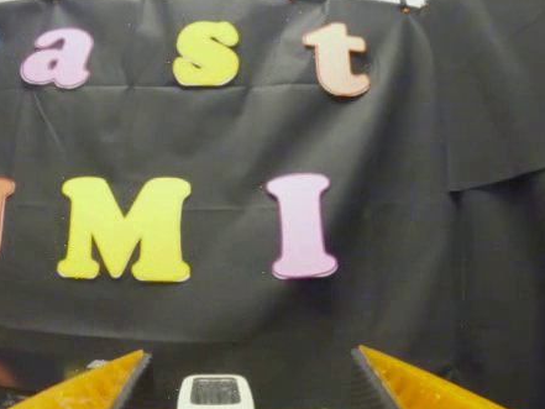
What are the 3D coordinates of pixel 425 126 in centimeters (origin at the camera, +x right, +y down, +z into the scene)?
(47.6, -26.8, 114.1)

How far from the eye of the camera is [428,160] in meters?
1.12

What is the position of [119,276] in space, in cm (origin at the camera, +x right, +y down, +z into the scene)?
(-38.9, 21.1, 94.9)

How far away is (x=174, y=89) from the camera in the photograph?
42.19 inches

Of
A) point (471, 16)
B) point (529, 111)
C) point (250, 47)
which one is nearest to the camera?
point (529, 111)

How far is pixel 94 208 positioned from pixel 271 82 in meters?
0.64

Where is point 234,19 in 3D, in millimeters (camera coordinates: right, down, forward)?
(-110, -669, 1137)

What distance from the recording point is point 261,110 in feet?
3.56

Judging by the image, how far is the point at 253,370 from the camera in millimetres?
945

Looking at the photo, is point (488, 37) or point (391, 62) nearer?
point (488, 37)

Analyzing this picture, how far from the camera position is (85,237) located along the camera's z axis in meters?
0.95

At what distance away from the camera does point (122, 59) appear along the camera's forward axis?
1.06 meters

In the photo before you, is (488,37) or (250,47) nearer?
(488,37)

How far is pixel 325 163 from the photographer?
1.07 meters

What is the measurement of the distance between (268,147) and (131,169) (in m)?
0.38

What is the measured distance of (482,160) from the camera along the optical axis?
95.2cm

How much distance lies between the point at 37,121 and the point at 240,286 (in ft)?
2.56

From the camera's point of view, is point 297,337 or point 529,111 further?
point 297,337

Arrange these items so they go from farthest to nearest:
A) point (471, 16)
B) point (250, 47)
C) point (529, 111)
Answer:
point (250, 47) > point (471, 16) > point (529, 111)

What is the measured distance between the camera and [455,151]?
42.43 inches

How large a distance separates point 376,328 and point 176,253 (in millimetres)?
582

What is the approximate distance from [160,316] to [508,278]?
882 millimetres

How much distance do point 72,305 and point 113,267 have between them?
16.6 centimetres
